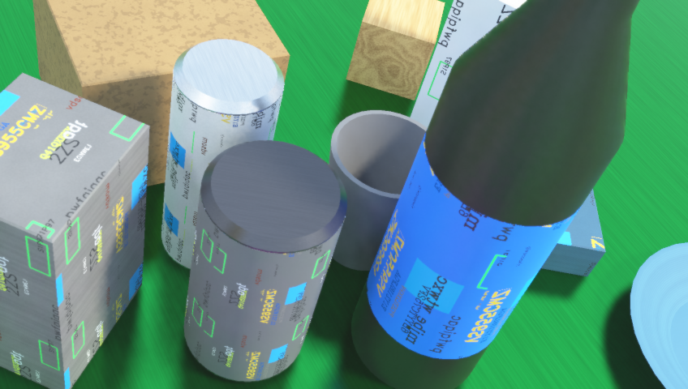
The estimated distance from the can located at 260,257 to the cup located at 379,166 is 168 mm.
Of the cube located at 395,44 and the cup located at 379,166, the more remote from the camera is the cube.
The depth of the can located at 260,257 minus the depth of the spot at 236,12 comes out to -141 mm.
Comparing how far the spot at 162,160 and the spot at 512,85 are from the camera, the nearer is the spot at 512,85.
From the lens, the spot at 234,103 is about 373 mm away.
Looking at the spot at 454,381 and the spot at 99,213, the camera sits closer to the spot at 99,213.
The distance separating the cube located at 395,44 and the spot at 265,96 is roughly 220 mm.
